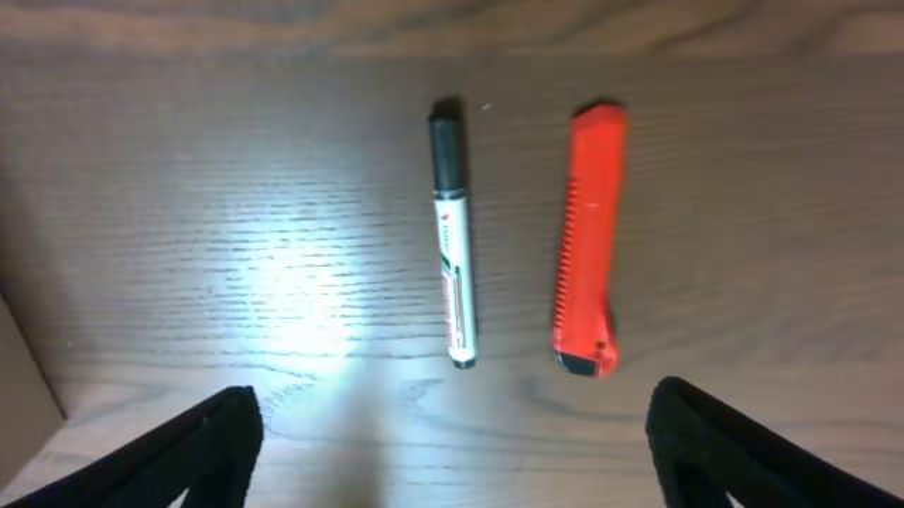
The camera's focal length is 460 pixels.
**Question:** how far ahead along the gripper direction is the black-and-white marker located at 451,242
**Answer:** 13.4cm.

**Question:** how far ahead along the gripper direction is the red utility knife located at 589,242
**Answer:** 14.0cm.

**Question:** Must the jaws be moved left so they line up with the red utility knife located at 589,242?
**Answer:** No.

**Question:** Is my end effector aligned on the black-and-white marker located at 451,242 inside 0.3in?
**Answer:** No.

